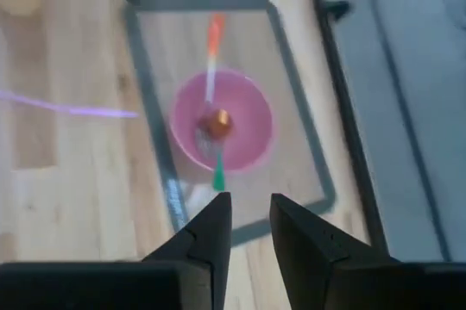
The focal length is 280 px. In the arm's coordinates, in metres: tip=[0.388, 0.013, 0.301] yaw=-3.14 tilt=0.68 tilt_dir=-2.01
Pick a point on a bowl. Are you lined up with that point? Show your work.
Bowl: at (220, 120)
Spot straight below the gripper: (160, 220)
Gap right in the image ≈ 0.081 m
Gap up in the image ≈ 0.154 m
Image right, in the arm's axes = (cos(yaw), sin(yaw)) = (cos(-3.14), sin(-3.14)) = (-1.000, -0.002)
Image up, in the arm's axes = (-sin(yaw), cos(yaw)) = (0.002, -1.000)
Move = gap right · image right + gap up · image up = 0.081 · (-1.000, -0.002) + 0.154 · (0.002, -1.000) = (-0.081, -0.154) m
Goal = tip + move = (0.388, 0.013) + (-0.081, -0.154) = (0.307, -0.141) m
Distance to move = √((-0.081)² + (-0.154)²) = 0.174 m
Lined up (within 0.02 m)? 0.174 ≥ 0.02, so no
